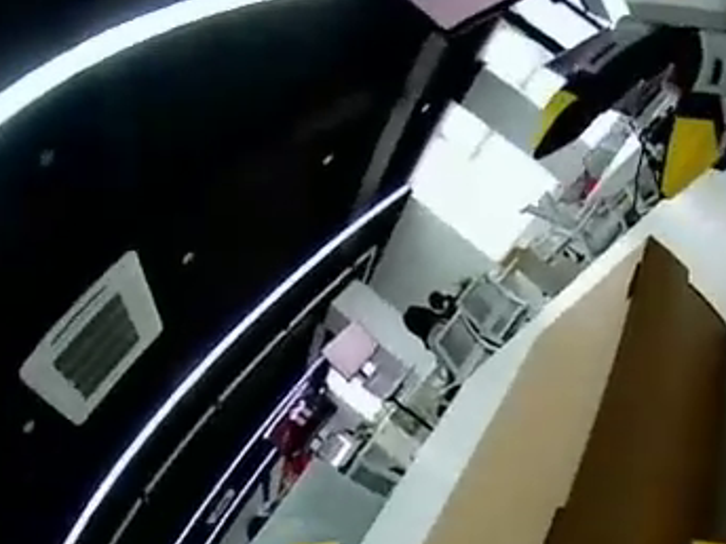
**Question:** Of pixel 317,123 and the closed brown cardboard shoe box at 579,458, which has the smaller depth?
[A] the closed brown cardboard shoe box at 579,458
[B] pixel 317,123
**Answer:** [A]

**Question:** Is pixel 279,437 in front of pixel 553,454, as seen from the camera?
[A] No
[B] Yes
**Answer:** [A]

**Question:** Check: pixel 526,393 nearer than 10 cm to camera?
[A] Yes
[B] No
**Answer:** [B]

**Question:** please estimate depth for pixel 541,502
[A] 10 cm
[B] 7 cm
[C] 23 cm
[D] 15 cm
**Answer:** [D]

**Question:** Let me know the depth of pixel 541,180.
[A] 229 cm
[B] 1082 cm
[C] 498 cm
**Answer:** [C]

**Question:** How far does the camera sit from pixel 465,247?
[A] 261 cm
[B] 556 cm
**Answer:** [B]

